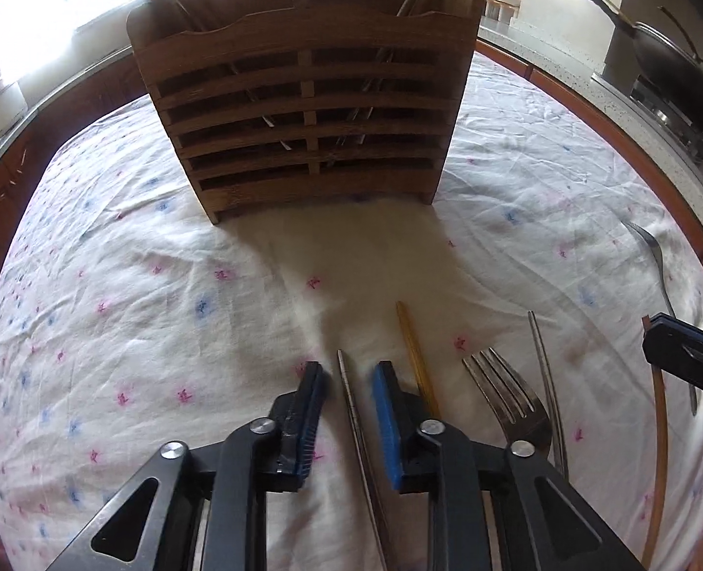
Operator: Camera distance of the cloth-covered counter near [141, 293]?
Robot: 14.2 cm
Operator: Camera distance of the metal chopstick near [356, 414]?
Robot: 11.5 cm
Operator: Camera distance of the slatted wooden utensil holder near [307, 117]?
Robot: 12.3 cm
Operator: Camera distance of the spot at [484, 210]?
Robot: 17.8 cm
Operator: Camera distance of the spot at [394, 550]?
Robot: 8.4 cm
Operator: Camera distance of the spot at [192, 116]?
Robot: 10.9 cm
